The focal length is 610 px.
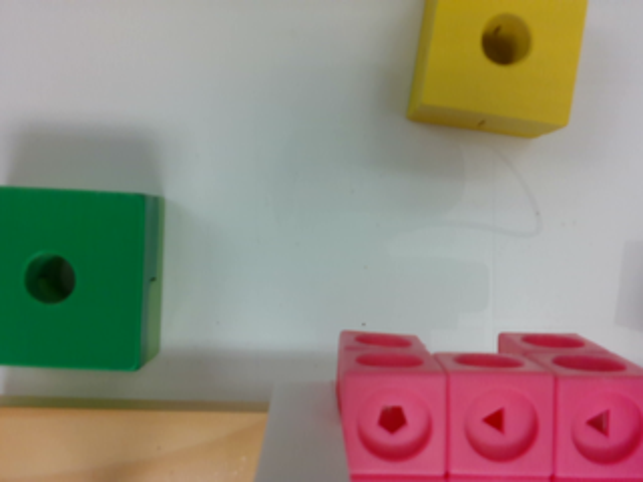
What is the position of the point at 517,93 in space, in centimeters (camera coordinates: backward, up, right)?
(-20.3, 4.8, 6.4)

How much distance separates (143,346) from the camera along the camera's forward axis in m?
0.206

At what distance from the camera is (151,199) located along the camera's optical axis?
20.8cm

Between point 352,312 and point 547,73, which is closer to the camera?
point 547,73

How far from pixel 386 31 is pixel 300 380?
13.4 centimetres

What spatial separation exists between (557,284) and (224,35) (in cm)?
15.5

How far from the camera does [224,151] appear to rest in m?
0.228

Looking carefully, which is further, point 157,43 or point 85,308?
point 157,43

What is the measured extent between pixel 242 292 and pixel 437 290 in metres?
0.073

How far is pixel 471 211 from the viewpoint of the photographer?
0.761 ft

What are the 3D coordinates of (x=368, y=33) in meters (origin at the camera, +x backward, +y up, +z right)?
(-0.230, 0.077, 0.017)

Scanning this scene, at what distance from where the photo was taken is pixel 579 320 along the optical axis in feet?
0.769

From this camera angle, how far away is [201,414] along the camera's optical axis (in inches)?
8.51

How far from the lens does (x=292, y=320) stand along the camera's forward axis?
9.09 inches

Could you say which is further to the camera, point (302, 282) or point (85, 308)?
point (302, 282)

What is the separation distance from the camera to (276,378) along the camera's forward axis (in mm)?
231

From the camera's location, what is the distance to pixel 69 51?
226 millimetres

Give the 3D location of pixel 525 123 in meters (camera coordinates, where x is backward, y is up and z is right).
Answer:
(-0.210, 0.040, 0.068)

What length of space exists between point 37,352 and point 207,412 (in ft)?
0.195

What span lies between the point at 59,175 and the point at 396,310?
0.439 feet
